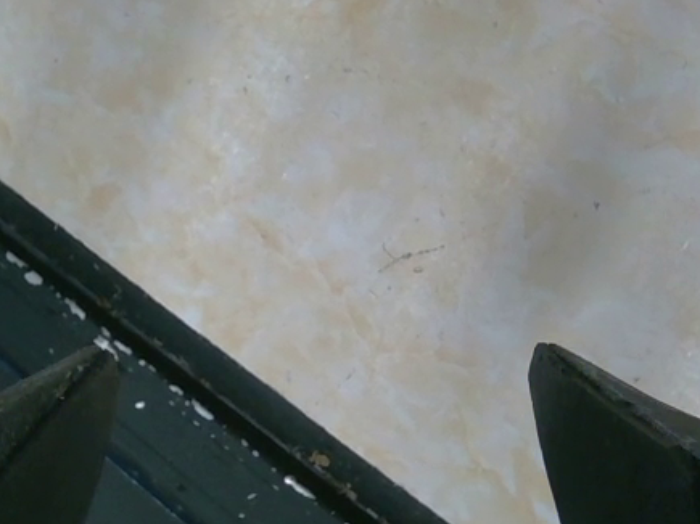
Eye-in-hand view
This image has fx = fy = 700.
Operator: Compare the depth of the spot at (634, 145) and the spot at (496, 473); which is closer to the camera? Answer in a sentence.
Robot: It looks like the spot at (634, 145) is nearer.
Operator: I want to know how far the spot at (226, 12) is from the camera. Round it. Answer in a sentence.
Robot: I'd say 13 inches.
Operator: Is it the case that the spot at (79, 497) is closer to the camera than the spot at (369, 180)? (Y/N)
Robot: Y
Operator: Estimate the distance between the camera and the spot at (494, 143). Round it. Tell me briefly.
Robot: Looks like 11 inches.
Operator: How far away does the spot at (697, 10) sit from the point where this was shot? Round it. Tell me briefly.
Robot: Close to 10 inches.
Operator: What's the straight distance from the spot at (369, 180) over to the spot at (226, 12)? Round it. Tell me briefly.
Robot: 4 inches or so.
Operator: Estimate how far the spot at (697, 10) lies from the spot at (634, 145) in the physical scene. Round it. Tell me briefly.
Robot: Looks like 2 inches.
